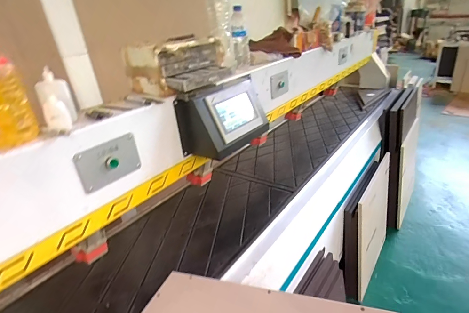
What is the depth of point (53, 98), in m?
0.64
